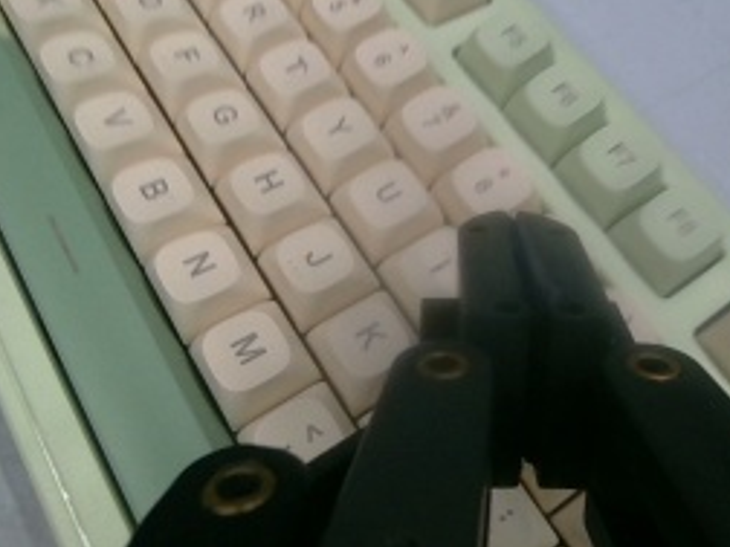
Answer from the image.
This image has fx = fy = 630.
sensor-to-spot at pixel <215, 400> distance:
116 mm
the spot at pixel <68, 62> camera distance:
139 mm
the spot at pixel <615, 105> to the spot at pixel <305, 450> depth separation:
30 mm
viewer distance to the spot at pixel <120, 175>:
127 mm
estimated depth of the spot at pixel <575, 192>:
129 mm
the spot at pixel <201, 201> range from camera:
127 mm
